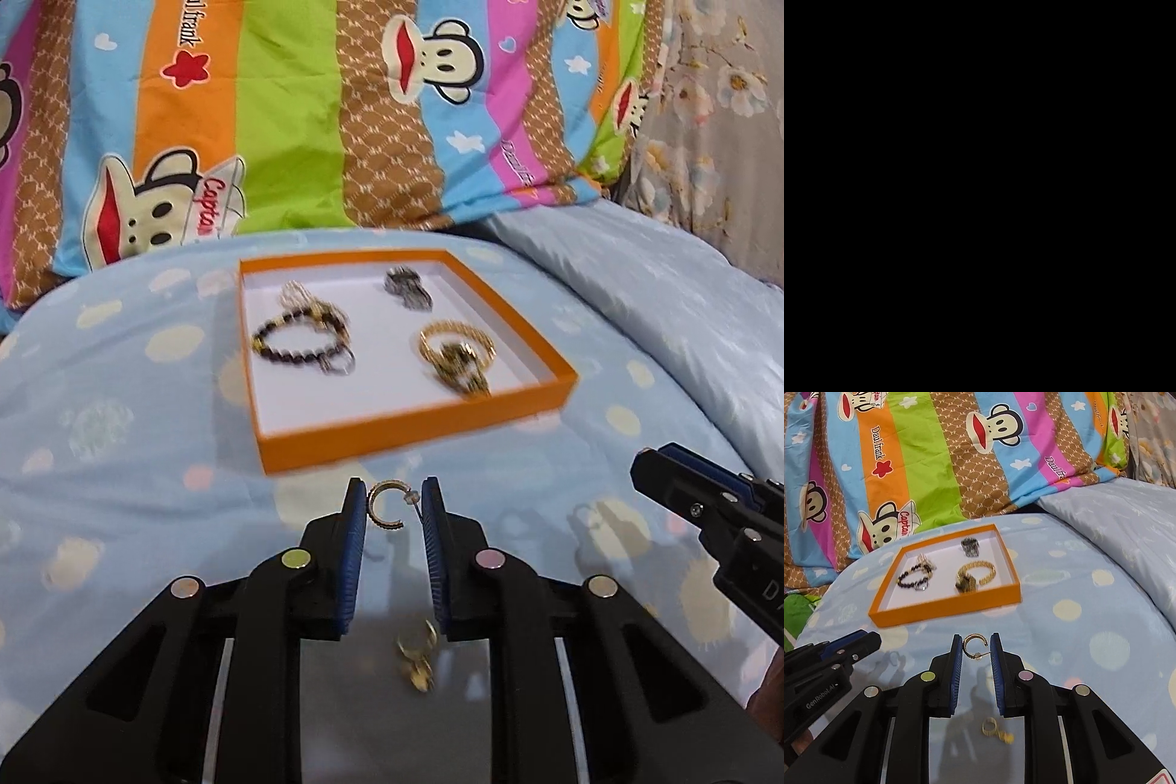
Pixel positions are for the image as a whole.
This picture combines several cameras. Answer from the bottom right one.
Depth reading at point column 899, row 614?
8.8 in
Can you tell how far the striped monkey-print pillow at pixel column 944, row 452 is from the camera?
17.8 in
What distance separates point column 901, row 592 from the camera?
11.8 in
